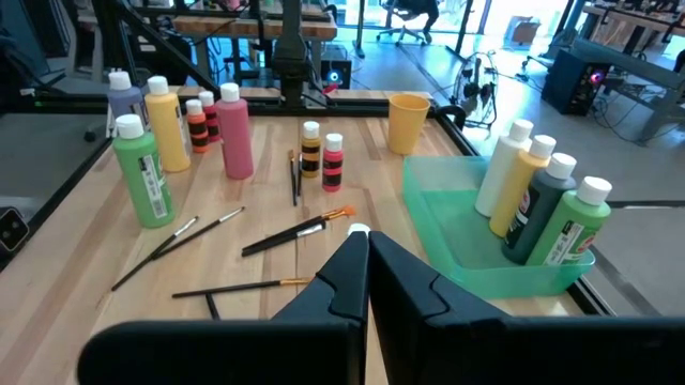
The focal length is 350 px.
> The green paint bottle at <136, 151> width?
About 5 cm.
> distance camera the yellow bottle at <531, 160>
About 46 cm.
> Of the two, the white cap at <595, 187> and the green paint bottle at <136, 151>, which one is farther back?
The green paint bottle.
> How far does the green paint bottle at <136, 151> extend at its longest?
About 16 cm.
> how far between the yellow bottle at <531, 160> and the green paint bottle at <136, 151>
About 51 cm.
